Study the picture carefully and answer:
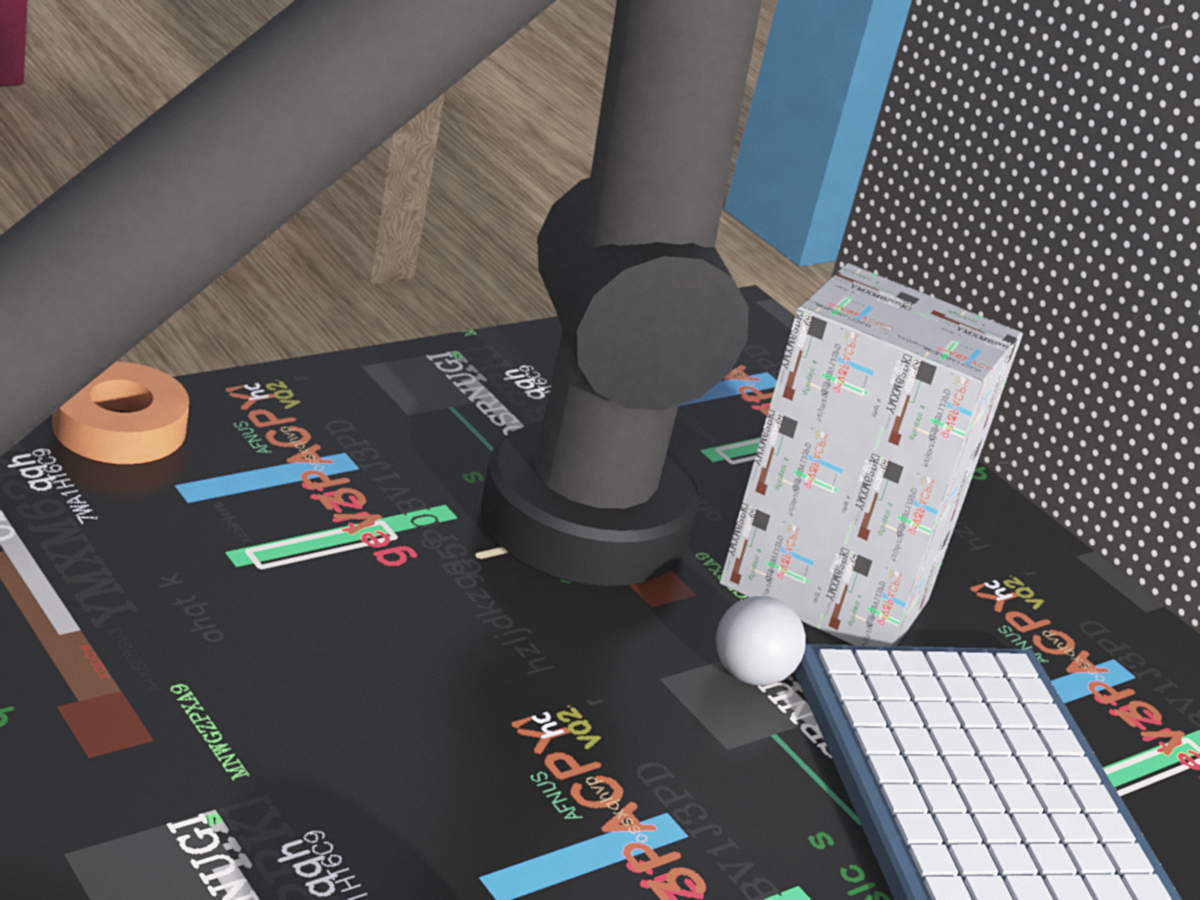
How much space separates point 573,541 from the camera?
3.223 ft

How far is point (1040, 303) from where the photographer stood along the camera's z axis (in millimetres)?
1235

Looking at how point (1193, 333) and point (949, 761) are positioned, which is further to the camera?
point (1193, 333)

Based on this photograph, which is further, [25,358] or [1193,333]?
[1193,333]

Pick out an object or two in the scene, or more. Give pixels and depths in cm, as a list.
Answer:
- box (867, 455): 95.4 cm

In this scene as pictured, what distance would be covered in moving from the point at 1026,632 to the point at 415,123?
1562 millimetres

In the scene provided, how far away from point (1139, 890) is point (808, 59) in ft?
6.674

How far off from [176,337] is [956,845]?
1657 millimetres

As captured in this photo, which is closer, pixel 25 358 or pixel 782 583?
pixel 25 358

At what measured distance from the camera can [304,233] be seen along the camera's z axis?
2640mm

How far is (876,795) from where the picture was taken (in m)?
0.885

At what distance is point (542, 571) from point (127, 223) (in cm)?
32.3

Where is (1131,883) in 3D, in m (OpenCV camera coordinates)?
(0.232, 0.189, 0.865)

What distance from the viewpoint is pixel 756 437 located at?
1.157 meters

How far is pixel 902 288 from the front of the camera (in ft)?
3.208

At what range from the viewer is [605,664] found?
0.949m

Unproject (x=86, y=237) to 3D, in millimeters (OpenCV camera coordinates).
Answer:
(-194, -80, 749)

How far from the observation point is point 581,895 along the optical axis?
81.7 centimetres
